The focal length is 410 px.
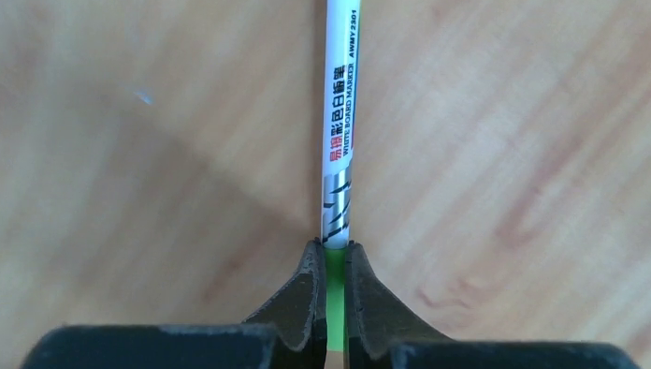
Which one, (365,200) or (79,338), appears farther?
(365,200)

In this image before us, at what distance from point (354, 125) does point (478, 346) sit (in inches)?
4.17

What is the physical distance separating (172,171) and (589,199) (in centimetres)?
16.1

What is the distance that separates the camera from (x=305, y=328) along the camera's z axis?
0.075 meters

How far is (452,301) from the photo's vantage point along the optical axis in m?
0.163

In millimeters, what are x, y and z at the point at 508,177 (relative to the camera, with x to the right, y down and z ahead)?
(71, -3, 153)

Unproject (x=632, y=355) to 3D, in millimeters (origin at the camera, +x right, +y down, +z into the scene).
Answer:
(146, 81, 180)

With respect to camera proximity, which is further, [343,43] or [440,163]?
[440,163]

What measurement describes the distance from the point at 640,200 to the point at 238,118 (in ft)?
0.540

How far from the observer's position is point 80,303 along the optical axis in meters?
0.148

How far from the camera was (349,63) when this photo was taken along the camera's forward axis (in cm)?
12.7

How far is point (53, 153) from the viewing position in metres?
0.135

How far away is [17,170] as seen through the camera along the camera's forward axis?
13.6 cm

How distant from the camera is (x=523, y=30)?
0.462 ft

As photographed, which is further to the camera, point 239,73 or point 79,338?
point 239,73

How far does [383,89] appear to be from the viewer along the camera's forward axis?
0.462ft

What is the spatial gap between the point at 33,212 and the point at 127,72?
0.058 metres
